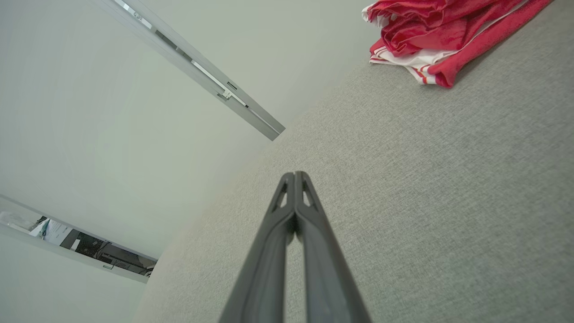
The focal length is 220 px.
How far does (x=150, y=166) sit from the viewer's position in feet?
2.918

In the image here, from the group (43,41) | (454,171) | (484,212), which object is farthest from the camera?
(43,41)

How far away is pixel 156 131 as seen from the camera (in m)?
0.808

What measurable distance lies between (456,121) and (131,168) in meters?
1.046

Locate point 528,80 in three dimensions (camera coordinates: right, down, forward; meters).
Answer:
(0.190, -0.063, 0.164)

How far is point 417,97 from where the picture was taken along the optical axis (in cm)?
23.7

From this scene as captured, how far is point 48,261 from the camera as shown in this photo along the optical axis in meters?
0.778

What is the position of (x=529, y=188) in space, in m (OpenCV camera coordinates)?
(0.153, 0.018, 0.132)

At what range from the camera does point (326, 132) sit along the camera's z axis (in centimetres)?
33.2

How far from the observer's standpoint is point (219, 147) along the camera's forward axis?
86.7 cm

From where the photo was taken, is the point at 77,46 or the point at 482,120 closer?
the point at 482,120

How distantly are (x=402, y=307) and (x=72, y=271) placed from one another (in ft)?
3.838

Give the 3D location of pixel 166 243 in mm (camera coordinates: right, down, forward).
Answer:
(-636, 442, 1161)

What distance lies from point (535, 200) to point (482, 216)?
29mm

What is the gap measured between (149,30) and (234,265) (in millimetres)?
703

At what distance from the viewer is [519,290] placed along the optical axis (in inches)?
4.48

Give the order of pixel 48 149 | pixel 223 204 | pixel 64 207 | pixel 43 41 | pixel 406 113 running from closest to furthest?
pixel 406 113, pixel 223 204, pixel 43 41, pixel 48 149, pixel 64 207

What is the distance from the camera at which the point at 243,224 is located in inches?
13.97

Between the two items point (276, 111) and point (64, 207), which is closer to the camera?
point (276, 111)

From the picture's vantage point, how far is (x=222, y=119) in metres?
0.804

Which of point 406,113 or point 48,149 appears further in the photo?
point 48,149

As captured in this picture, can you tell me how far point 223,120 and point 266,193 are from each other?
1.739 feet

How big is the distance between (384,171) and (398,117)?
68mm
